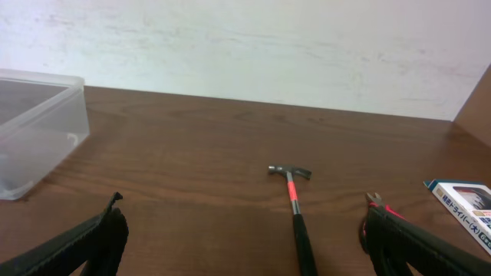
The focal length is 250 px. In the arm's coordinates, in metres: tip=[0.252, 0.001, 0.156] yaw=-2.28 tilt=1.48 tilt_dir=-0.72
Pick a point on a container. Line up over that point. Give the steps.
Container: at (43, 111)
Going straight down, the gripper lands: below the image
Gap right in the image: about -0.239 m
Gap up in the image: about 0.208 m
Image right, in the arm's axes = (cos(yaw), sin(yaw)) = (cos(-2.28), sin(-2.28)) = (-0.651, -0.759)
Image up, in the arm's axes = (-sin(yaw), cos(yaw)) = (0.759, -0.651)
Move = gap right * image right + gap up * image up = -0.239 * (-0.651, -0.759) + 0.208 * (0.759, -0.651) = (0.313, 0.046) m
New position = tip + move = (0.252, 0.001) + (0.313, 0.046) = (0.565, 0.047) m
Distance to move = sqrt(0.313^2 + 0.046^2) = 0.316 m
Already lined up (within 0.02 m)? 0.316 >= 0.02, so no
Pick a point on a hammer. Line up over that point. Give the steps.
Hammer: at (287, 171)
Going straight down, the gripper lands: below the image
Gap right in the image: about 0.078 m
Gap up in the image: about 0.241 m
Image right, in the arm's axes = (cos(yaw), sin(yaw)) = (cos(-2.28), sin(-2.28)) = (-0.651, -0.759)
Image up, in the arm's axes = (-sin(yaw), cos(yaw)) = (0.759, -0.651)
Move = gap right * image right + gap up * image up = 0.078 * (-0.651, -0.759) + 0.241 * (0.759, -0.651) = (0.132, -0.216) m
New position = tip + move = (0.252, 0.001) + (0.132, -0.216) = (0.384, -0.215) m
Distance to move = sqrt(0.132^2 + (-0.216)^2) = 0.253 m
Already lined up (within 0.02 m)? 0.253 >= 0.02, so no
